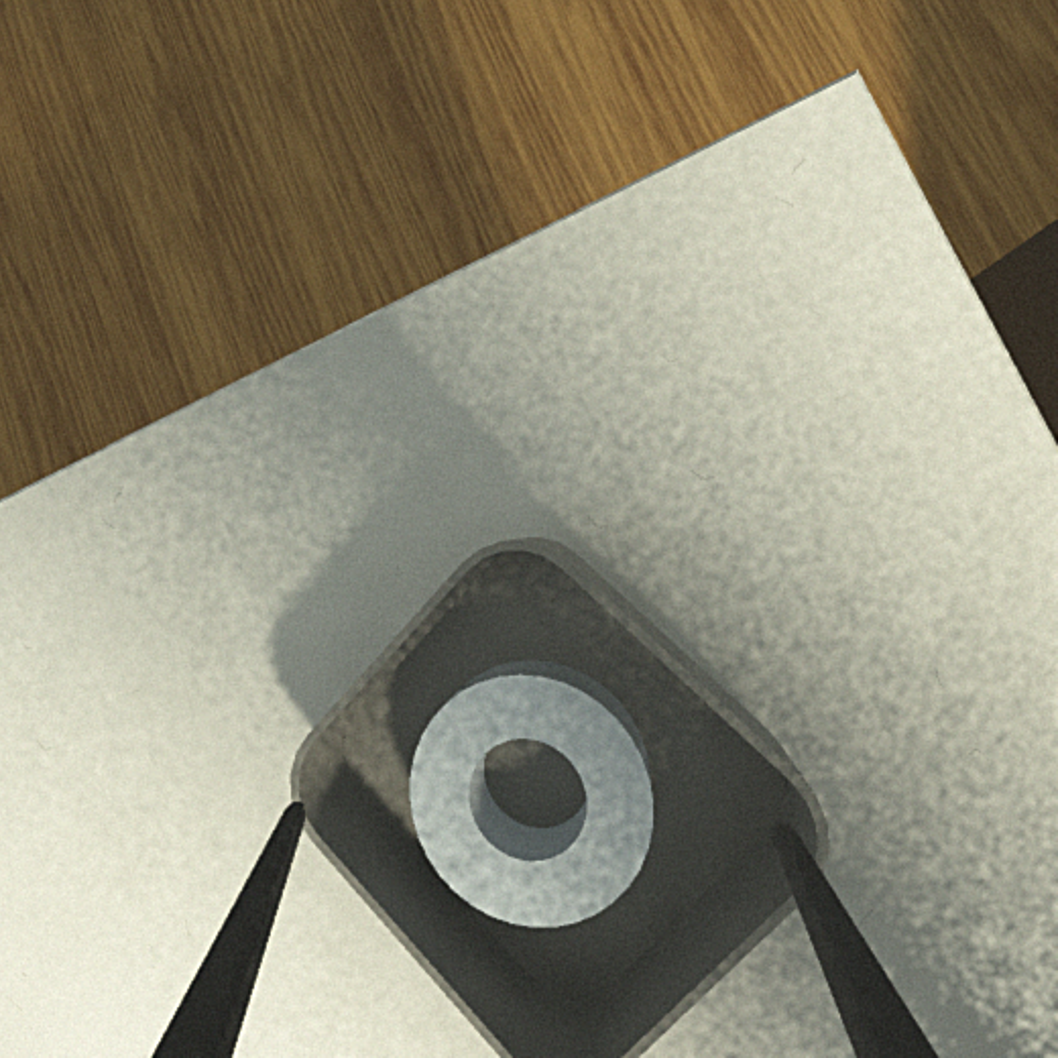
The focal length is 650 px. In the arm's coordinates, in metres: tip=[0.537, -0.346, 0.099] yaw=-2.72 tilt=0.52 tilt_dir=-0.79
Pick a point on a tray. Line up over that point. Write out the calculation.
Tray: pixel (686, 871)
Going straight down, the gripper lands at: (570, 711)
Offset right in the image ≈ 0.033 m
Offset up in the image ≈ -0.047 m
Image right, in the arm's axes = (cos(yaw), sin(yaw)) = (cos(-2.72), sin(-2.72)) = (-0.912, -0.409)
Image up, in the arm's axes = (-sin(yaw), cos(yaw)) = (0.409, -0.912)
Move = offset right × image right + offset up × image up = 0.033 × (-0.912, -0.409) + (-0.047) × (0.409, -0.912) = (-0.049, 0.029) m
Goal = tip + move = (0.537, -0.346) + (-0.049, 0.029) = (0.488, -0.317) m
Length of the move = √((-0.049)² + 0.029²) = 0.057 m
Lined up already (within 0.02 m)? 0.057 ≥ 0.02, so no
